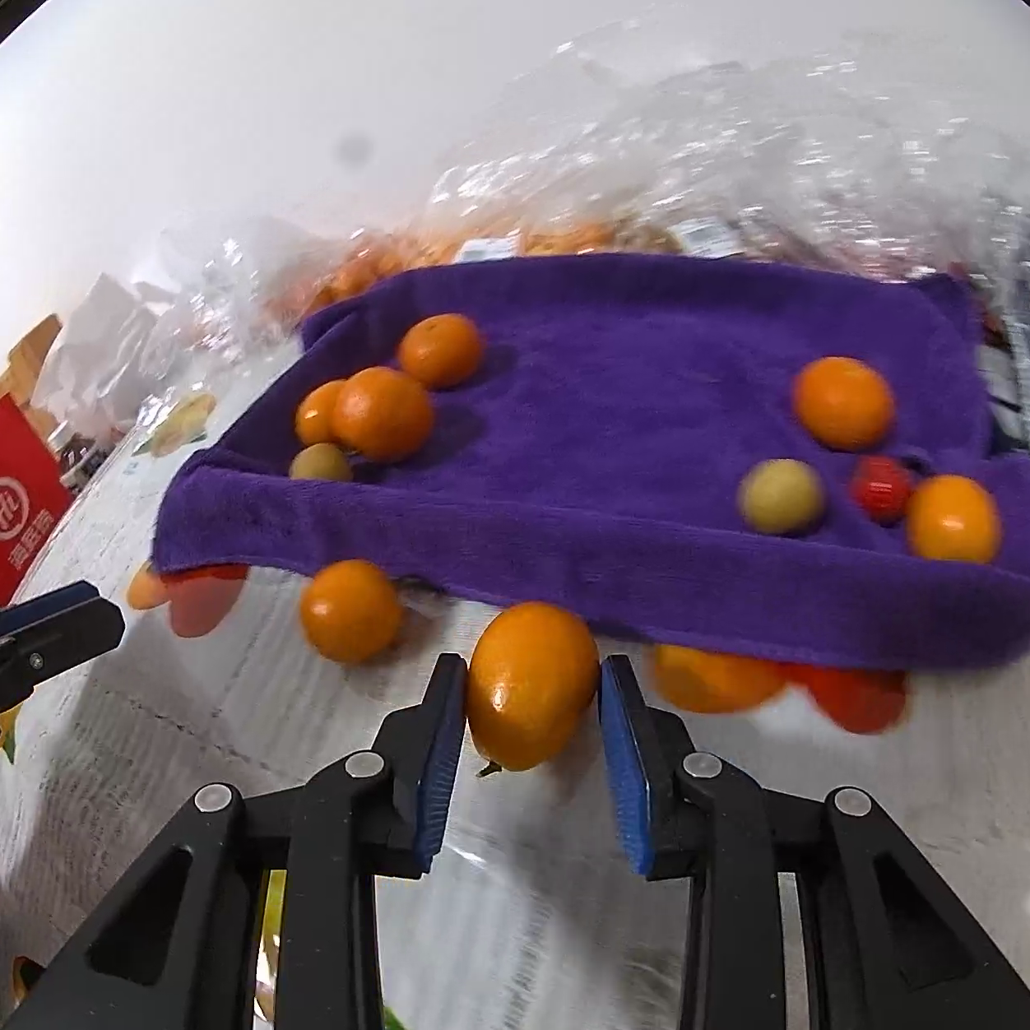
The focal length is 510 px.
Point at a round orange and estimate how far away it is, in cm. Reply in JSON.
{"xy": [351, 610], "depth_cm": 14.1}
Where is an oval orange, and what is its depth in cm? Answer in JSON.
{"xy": [531, 687], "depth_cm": 10.6}
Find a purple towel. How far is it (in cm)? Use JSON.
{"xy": [647, 375], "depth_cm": 22.2}
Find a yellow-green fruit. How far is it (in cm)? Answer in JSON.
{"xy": [320, 462], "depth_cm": 18.8}
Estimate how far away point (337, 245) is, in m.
0.350
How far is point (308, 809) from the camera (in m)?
0.063
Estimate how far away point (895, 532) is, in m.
0.136
